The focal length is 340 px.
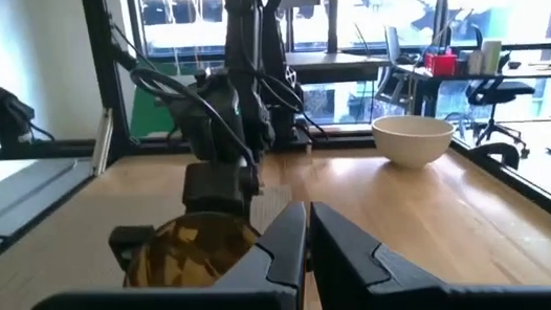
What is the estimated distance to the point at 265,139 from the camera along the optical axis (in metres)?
0.418

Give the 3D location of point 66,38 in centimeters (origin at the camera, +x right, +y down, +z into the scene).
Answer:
(-196.1, -109.6, 317.0)

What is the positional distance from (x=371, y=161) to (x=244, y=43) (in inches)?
15.29

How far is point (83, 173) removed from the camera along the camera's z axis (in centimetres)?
68.4

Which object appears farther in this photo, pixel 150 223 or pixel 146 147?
pixel 146 147

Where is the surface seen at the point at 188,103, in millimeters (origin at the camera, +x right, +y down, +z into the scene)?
(-80, -47, 311)

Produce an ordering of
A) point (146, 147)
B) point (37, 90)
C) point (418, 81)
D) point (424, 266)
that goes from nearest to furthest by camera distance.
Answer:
point (424, 266), point (146, 147), point (418, 81), point (37, 90)

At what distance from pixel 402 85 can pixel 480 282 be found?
9.741ft

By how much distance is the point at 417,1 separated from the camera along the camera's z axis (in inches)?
133.86

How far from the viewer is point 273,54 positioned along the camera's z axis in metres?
0.622

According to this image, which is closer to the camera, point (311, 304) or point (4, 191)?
point (311, 304)

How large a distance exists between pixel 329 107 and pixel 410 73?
902 mm

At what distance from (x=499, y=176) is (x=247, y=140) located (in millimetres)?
467

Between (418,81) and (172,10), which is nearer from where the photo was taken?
(418,81)

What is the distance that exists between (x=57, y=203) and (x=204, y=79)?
0.388 metres

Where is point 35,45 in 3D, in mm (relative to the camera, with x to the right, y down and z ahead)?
(-2256, -1027, 3169)

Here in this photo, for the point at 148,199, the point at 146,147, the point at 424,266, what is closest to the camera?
the point at 424,266

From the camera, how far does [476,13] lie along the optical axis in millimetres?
3389

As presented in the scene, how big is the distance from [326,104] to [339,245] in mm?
3388

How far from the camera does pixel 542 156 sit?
9.946ft

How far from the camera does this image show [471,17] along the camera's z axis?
3408 mm

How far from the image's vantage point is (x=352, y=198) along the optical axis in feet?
1.766

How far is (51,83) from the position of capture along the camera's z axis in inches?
129.43
